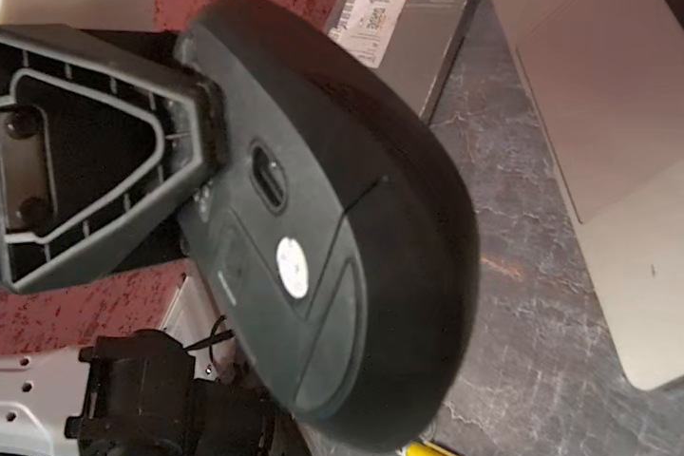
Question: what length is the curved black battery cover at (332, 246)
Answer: 87 millimeters

